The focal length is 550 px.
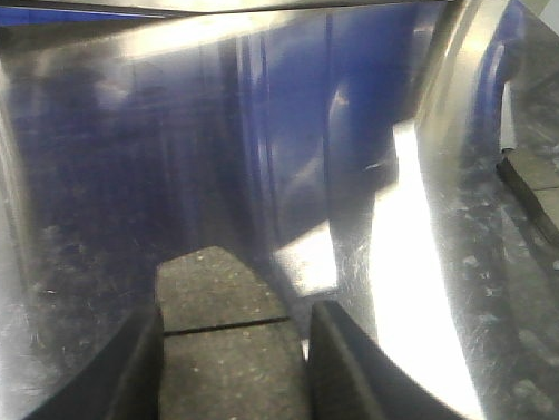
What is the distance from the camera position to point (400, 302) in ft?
1.233

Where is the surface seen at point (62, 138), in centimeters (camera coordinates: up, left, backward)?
(5.7, 17.3, -43.1)

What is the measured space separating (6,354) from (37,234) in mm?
88

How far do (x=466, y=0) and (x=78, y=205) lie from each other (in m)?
0.541

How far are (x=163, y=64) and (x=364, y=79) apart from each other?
197 millimetres

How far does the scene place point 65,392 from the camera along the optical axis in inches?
3.18

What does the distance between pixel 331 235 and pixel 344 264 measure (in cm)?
2.6

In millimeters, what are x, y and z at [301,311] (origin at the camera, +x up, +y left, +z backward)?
(-65, -14, -357)

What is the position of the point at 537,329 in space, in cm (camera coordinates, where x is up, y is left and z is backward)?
(-7.8, -16.9, -37.9)

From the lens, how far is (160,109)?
47.1 cm

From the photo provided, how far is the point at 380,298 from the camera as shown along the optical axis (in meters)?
0.375

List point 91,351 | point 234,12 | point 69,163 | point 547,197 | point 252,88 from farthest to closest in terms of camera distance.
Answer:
1. point 234,12
2. point 252,88
3. point 547,197
4. point 69,163
5. point 91,351

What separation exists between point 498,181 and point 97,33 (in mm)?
395

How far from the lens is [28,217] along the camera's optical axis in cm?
37.5

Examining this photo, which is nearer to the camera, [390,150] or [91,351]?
[91,351]

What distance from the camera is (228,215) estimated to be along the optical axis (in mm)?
403

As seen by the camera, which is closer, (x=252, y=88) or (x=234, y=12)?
(x=252, y=88)

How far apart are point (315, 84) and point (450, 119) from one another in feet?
0.422

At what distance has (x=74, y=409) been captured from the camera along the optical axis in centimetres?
7.5

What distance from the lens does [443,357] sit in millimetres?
354

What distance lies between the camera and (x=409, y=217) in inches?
16.94

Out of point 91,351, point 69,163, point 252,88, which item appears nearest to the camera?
point 91,351

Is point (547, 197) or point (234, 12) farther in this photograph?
point (234, 12)
